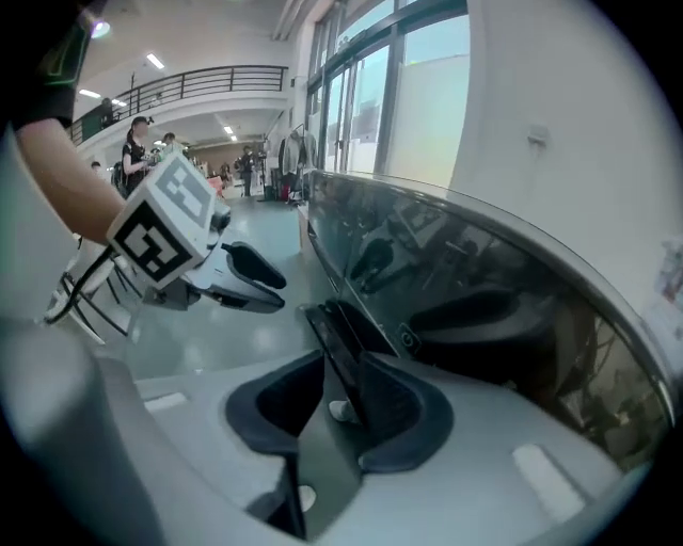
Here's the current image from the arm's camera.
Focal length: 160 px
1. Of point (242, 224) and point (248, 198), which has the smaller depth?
point (242, 224)
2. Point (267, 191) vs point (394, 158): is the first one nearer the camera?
no
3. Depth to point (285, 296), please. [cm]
116 centimetres
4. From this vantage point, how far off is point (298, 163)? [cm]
255 centimetres
